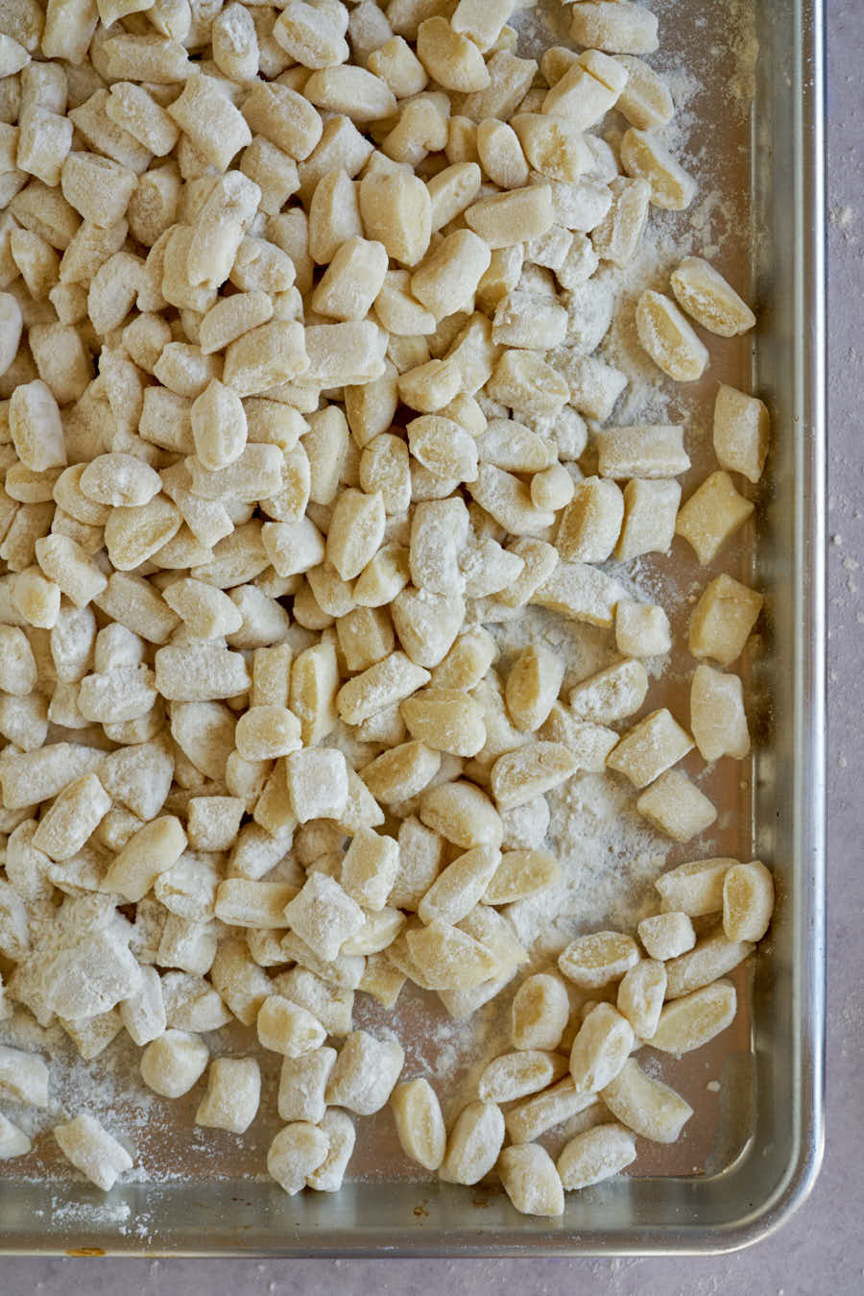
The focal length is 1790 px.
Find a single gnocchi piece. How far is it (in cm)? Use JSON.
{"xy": [741, 431], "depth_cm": 47.1}
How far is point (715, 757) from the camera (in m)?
0.474
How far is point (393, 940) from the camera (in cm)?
46.5
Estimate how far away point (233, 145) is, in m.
0.450
